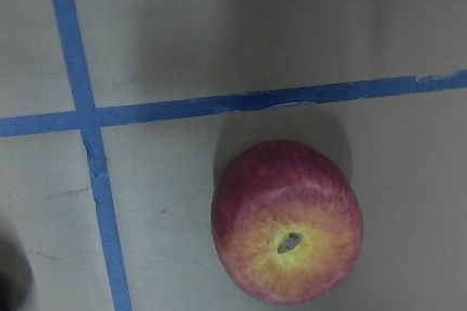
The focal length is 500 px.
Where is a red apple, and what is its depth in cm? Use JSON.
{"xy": [287, 227], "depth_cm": 22.5}
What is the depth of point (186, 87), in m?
0.258
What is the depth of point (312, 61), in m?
0.262
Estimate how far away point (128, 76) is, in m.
0.252
